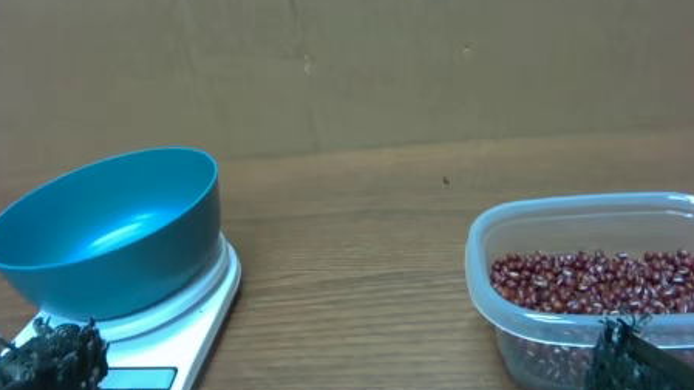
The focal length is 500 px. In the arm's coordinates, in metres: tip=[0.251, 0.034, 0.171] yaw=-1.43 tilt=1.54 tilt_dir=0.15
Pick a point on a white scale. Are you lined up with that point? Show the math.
White scale: pixel (159, 339)
Going straight down, the gripper lands: below the picture
Gap right in the picture ≈ -0.156 m
Gap up in the picture ≈ 0.183 m
Picture right, in the arm's axes = (cos(yaw), sin(yaw)) = (cos(-1.43), sin(-1.43)) = (0.140, -0.990)
Picture up, in the arm's axes = (-sin(yaw), cos(yaw)) = (0.990, 0.140)
Move = gap right · picture right + gap up · picture up = -0.156 · (0.140, -0.990) + 0.183 · (0.990, 0.140) = (0.159, 0.180) m
Target = tip + move = (0.251, 0.034) + (0.159, 0.180) = (0.410, 0.214) m
Length of the move = √(0.159² + 0.180²) = 0.240 m
Lined up (within 0.02 m)? 0.240 ≥ 0.02, so no
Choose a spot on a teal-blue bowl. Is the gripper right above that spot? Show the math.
Teal-blue bowl: pixel (101, 218)
Going straight down, the gripper lands: below the picture
Gap right in the picture ≈ -0.238 m
Gap up in the picture ≈ 0.295 m
Picture right, in the arm's axes = (cos(yaw), sin(yaw)) = (cos(-1.43), sin(-1.43)) = (0.140, -0.990)
Picture up, in the arm's axes = (-sin(yaw), cos(yaw)) = (0.990, 0.140)
Move = gap right · picture right + gap up · picture up = -0.238 · (0.140, -0.990) + 0.295 · (0.990, 0.140) = (0.259, 0.277) m
Target = tip + move = (0.251, 0.034) + (0.259, 0.277) = (0.510, 0.311) m
Length of the move = √(0.259² + 0.277²) = 0.379 m
Lined up (within 0.02 m)? 0.379 ≥ 0.02, so no
